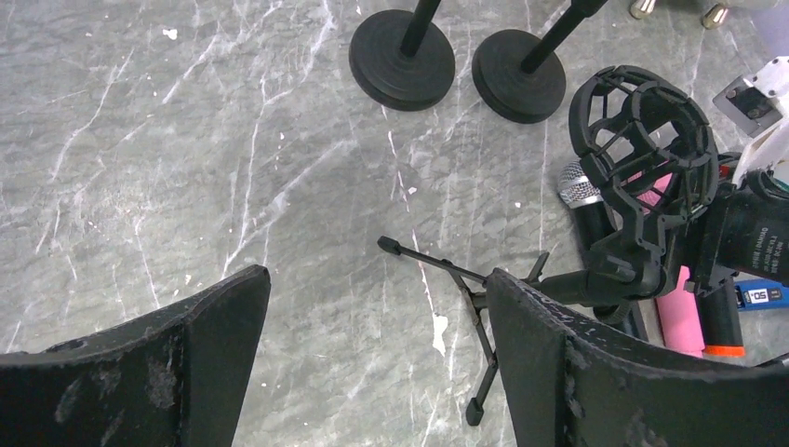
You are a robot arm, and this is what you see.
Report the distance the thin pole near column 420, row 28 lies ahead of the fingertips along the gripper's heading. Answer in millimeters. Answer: 282
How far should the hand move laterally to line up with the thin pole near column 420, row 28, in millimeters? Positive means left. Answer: -27
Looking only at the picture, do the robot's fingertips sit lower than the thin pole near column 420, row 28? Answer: yes
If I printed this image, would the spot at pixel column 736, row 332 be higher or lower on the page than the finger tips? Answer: lower
